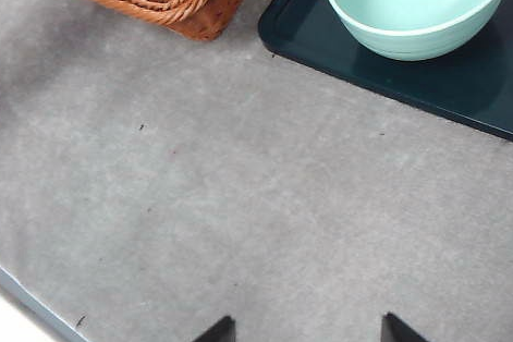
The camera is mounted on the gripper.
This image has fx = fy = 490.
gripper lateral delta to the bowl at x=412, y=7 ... 8 cm right
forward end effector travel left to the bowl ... 30 cm
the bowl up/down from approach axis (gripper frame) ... 8 cm up
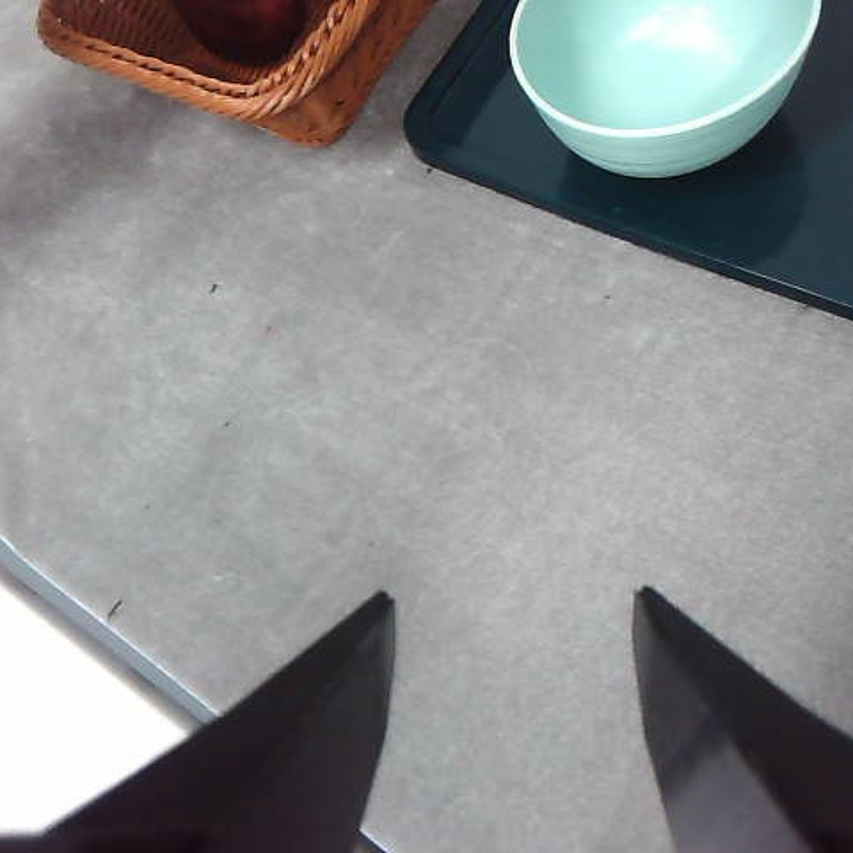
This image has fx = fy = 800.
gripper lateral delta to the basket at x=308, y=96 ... 9 cm left
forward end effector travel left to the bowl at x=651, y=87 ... 30 cm
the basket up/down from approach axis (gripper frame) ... 8 cm up
